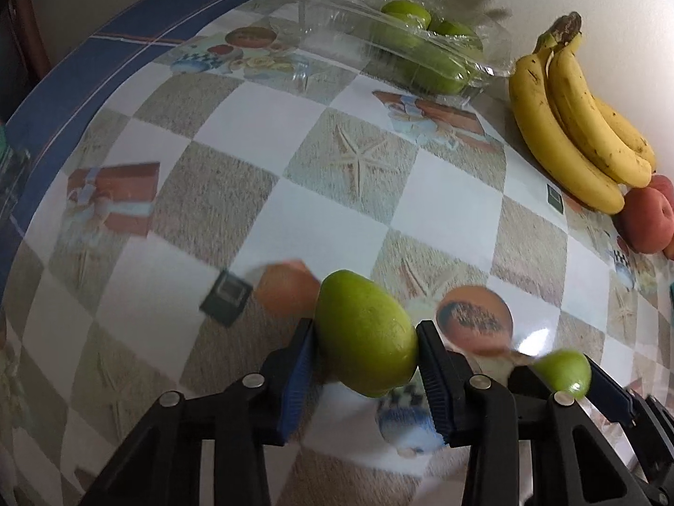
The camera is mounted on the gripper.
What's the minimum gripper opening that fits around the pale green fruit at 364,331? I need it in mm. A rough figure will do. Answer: 35 mm
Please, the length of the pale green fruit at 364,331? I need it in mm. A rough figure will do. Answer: 51 mm
